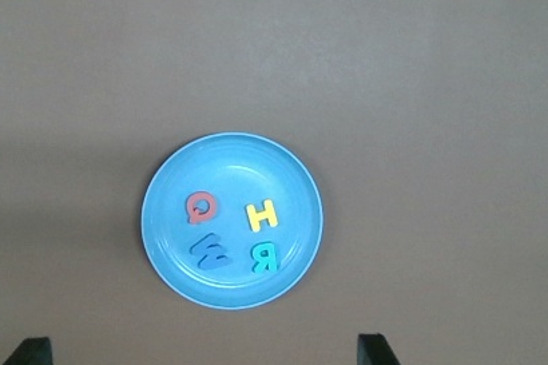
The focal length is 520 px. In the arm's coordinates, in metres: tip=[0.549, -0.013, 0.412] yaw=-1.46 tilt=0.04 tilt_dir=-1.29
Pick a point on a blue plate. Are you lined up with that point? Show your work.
Blue plate: at (231, 166)
Spot straight below the gripper: (211, 169)
Offset right in the picture ≈ 0.021 m
Offset up in the picture ≈ 0.002 m
Picture right, in the arm's axes = (cos(yaw), sin(yaw)) = (cos(-1.46), sin(-1.46)) = (0.111, -0.994)
Picture up, in the arm's axes = (-sin(yaw), cos(yaw)) = (0.994, 0.111)
Move = offset right × picture right + offset up × picture up = 0.021 × (0.111, -0.994) + 0.002 × (0.994, 0.111) = (0.004, -0.021) m
Goal = tip + move = (0.549, -0.013) + (0.004, -0.021) = (0.553, -0.034) m
Distance to move = √(0.004² + (-0.021)²) = 0.021 m
Lined up (within 0.02 m)? 0.021 ≥ 0.02, so no
